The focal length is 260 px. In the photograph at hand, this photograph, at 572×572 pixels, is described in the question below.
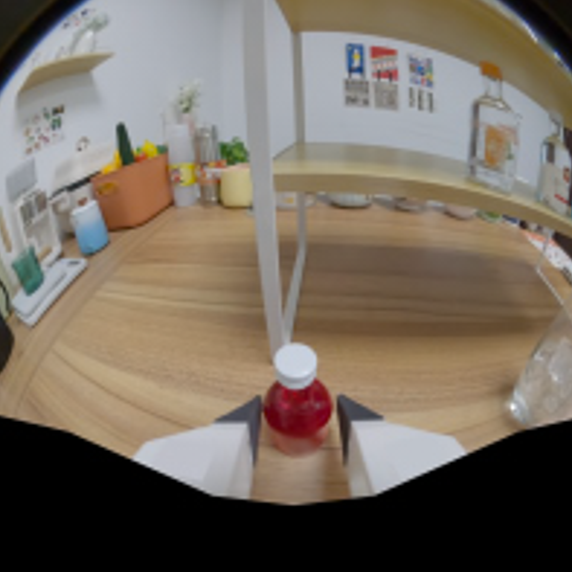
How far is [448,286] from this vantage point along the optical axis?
29.0 cm

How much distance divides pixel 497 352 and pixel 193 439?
0.283m

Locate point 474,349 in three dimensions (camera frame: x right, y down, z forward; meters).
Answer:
(0.193, 0.068, 0.201)

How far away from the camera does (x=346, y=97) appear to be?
4.579 ft

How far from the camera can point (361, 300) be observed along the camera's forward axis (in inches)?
10.98

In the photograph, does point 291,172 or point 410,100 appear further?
point 410,100

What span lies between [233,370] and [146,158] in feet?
1.720

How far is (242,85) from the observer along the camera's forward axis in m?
1.429

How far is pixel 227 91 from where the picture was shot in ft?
4.798

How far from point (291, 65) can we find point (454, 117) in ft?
4.273

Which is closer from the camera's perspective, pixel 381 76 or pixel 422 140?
pixel 381 76

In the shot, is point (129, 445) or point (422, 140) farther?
point (422, 140)

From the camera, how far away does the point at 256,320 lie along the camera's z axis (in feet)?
0.856

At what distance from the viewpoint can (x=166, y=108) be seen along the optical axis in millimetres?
944

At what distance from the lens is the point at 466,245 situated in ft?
1.255

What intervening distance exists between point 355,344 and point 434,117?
2015mm

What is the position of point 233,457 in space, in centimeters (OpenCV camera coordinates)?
(-1.8, 5.8, 7.0)

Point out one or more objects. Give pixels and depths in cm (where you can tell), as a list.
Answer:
- clear glass (550, 381)
- plant (233, 181): 50.3 cm
- orange basket (132, 190): 45.4 cm
- light blue cup (91, 227): 39.4 cm
- wooden table (187, 315): 27.0 cm
- clear square bottle (492, 132)
